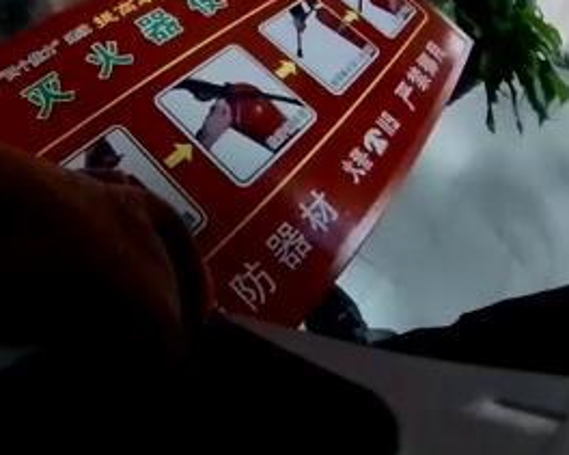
In terms of distance from the camera, does the point at <253, 227> exceed the point at <434, 78>? no
Which is farther from the spot the photo was taken from, the point at <417, 149> or the point at <257, 167>? point at <417, 149>
Is the point at <404, 14> at a shallower depth than the point at <253, 123>? no
Is the point at <261, 171> out past 2.3 in from the camera? yes
